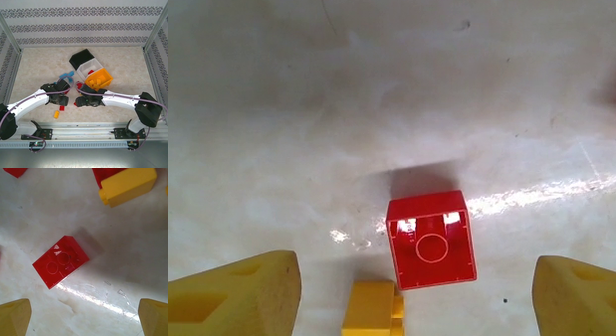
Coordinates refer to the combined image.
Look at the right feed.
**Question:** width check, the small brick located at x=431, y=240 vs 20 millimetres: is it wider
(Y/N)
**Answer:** Y

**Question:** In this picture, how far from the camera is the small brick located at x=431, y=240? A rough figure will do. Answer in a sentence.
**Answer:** Measured from the camera, the small brick located at x=431, y=240 is 154 millimetres away.

